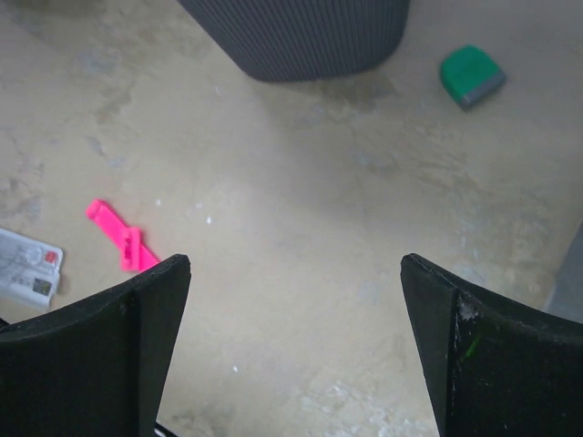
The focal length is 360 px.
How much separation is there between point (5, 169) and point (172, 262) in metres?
0.52

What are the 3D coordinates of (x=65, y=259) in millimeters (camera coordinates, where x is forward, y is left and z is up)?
(452, 297, -46)

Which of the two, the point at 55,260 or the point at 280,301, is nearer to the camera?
the point at 280,301

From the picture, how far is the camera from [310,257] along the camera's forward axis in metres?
0.38

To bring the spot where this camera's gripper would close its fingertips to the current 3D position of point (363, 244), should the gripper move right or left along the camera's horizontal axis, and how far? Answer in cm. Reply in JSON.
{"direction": "right", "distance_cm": 6.8}

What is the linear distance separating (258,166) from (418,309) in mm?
301

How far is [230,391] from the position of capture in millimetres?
381

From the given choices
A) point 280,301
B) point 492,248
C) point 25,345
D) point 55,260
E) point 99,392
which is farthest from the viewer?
point 55,260

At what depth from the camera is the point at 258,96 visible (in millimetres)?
411

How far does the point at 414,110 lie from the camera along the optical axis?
14.41 inches

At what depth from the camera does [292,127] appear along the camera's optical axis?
39.7 cm

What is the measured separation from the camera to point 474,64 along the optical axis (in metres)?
0.34

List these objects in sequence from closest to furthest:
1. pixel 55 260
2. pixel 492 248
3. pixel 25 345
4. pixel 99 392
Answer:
pixel 25 345 < pixel 99 392 < pixel 492 248 < pixel 55 260

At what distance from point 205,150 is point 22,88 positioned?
12.45 inches

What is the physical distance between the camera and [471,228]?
1.116 feet

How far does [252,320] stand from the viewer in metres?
0.38

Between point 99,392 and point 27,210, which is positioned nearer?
point 99,392

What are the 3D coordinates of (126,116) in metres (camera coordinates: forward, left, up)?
(0.454, 0.219, 0.136)

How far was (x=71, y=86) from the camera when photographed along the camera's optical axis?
0.48 meters

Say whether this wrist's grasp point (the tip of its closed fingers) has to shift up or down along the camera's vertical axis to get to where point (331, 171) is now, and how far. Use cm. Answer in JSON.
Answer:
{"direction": "up", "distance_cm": 7.1}

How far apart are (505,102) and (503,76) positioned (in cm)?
2.8

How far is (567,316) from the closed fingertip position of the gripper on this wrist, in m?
0.23

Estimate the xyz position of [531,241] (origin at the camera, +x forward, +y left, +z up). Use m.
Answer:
(0.326, -0.215, -0.017)

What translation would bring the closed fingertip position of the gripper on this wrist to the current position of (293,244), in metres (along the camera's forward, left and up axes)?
(0.232, 0.003, -0.007)

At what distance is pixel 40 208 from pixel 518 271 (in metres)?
0.57

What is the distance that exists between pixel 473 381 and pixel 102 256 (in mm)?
451
